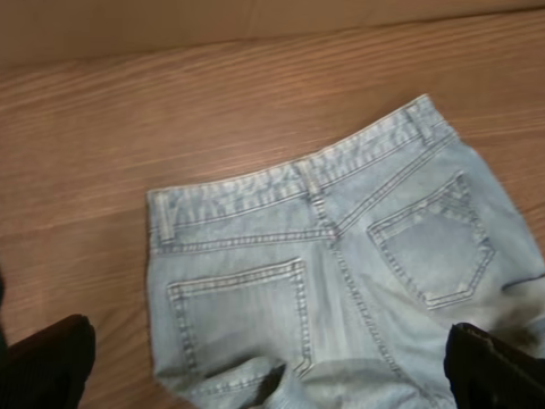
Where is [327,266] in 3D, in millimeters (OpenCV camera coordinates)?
(59, 66, 395)

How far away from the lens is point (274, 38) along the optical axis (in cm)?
42.5

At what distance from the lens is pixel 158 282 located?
0.360 meters

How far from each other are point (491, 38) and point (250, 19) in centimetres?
33.4

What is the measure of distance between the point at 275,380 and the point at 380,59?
0.379 metres

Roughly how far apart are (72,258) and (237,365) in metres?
0.190

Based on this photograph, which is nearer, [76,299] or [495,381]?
[495,381]

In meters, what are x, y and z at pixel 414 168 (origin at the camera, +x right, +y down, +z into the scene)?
(0.166, -0.042, 0.430)

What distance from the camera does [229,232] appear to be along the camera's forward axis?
38.1 cm

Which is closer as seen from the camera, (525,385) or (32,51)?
(525,385)

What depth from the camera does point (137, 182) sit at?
37.1 cm

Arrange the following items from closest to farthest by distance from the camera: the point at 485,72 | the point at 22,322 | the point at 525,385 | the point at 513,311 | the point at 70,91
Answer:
the point at 525,385, the point at 22,322, the point at 70,91, the point at 513,311, the point at 485,72

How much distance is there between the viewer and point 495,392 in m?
0.077

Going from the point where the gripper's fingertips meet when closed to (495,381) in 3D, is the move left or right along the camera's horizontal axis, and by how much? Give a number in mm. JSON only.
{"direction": "right", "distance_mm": 47}

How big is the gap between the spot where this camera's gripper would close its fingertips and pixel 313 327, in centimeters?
30.5

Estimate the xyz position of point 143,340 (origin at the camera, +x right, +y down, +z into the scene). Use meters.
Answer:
(-0.123, 0.129, 0.349)

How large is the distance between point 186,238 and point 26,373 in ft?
0.999

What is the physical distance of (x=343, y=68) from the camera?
17.21 inches

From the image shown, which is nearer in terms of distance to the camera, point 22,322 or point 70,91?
point 22,322

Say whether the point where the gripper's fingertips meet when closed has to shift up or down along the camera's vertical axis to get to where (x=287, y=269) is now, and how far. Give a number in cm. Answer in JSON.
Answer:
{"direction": "down", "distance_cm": 3.4}

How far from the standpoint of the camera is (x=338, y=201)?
1.341 ft

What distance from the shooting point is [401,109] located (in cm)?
43.2

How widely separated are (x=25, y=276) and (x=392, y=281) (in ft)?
1.205

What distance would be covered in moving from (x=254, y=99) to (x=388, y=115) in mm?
156

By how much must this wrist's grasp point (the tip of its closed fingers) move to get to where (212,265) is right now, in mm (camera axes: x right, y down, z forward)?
(-59, 27, 277)

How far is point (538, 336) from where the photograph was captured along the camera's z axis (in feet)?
1.382

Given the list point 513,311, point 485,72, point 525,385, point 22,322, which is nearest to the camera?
point 525,385
